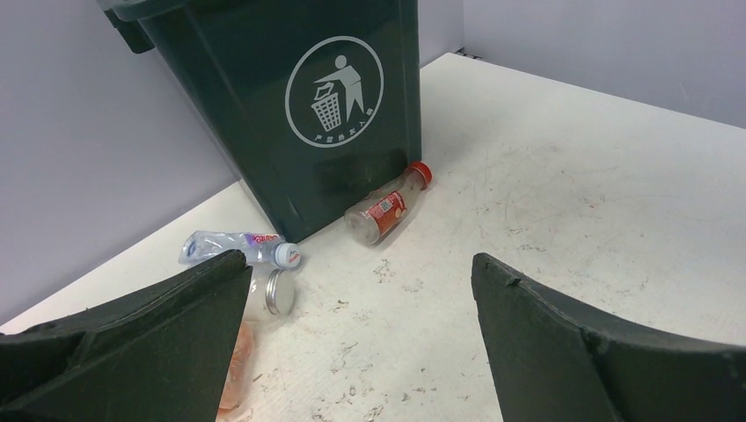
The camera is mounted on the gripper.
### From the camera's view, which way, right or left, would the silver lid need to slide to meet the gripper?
right

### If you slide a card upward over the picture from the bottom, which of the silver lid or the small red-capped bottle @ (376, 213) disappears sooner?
the silver lid

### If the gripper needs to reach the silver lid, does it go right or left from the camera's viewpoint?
left

